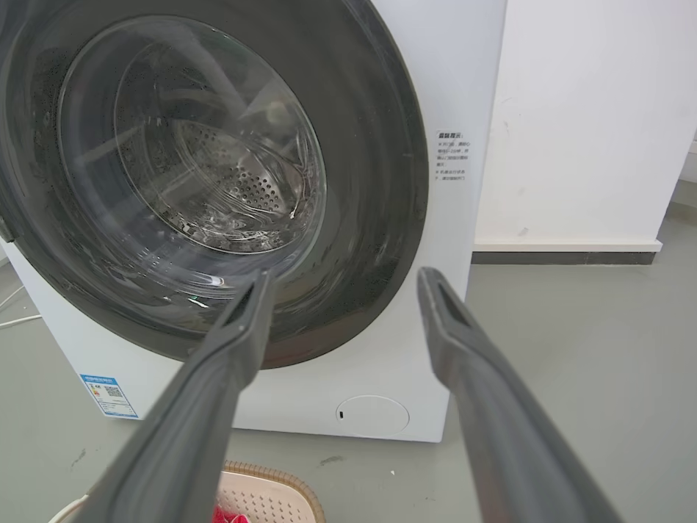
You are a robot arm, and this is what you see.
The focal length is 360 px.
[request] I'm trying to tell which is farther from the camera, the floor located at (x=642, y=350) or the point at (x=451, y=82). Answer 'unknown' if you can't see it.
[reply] the floor located at (x=642, y=350)
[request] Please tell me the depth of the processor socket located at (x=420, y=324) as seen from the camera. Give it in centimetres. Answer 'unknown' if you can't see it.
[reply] unknown
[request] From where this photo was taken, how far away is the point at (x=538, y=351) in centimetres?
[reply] 79.2cm
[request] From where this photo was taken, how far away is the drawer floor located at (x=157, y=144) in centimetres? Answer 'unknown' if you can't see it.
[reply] unknown
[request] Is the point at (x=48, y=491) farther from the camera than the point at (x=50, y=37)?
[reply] yes
